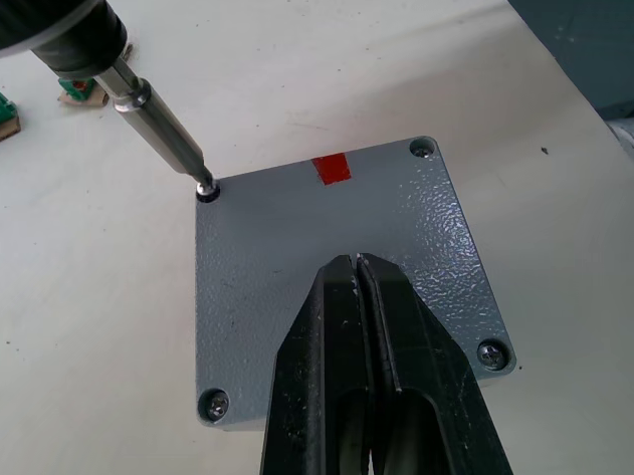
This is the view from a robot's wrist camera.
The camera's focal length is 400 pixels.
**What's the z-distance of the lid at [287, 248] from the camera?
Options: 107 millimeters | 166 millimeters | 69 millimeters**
107 millimeters

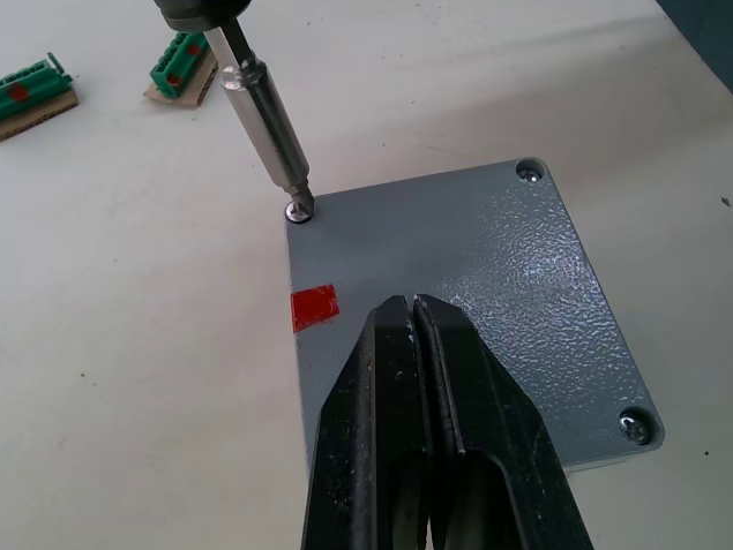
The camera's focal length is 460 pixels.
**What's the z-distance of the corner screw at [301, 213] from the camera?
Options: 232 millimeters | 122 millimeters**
122 millimeters

